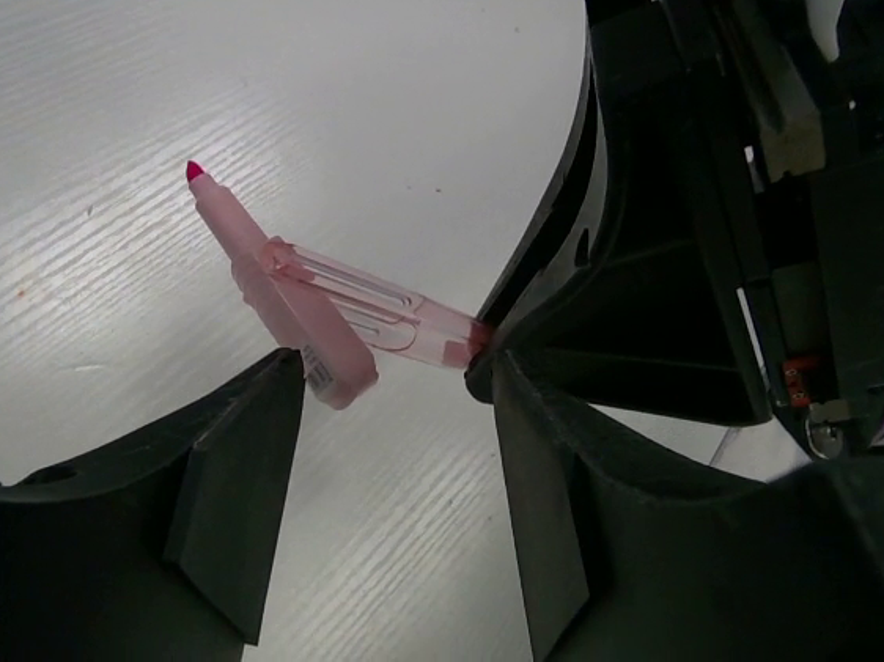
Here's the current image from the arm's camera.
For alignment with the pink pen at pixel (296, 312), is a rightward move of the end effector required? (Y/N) N
